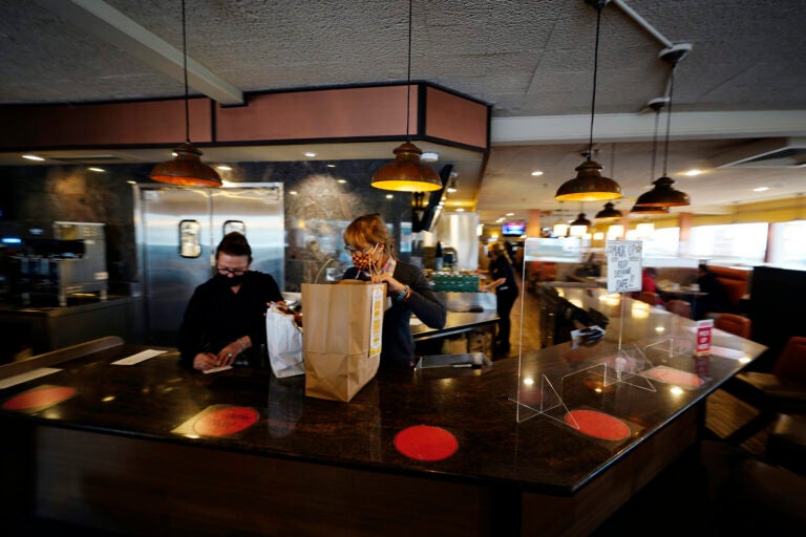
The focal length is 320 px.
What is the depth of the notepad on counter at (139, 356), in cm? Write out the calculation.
Endpoints: (111, 364), (167, 351)
Physical span ≈ 32.7 cm
Apparent span = √((167 - 111)² + (364 - 351)²) = 57 px
Depth = focal length × physical span / apparent span = 320 × 32.7 / 57 = 183.6 cm
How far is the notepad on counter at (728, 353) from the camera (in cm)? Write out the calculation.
Endpoints: (710, 349), (745, 356)
Physical span ≈ 23.4 cm
Apparent span = √((745 - 710)² + (356 - 349)²) = 36 px
Depth = focal length × physical span / apparent span = 320 × 23.4 / 36 = 208.0 cm
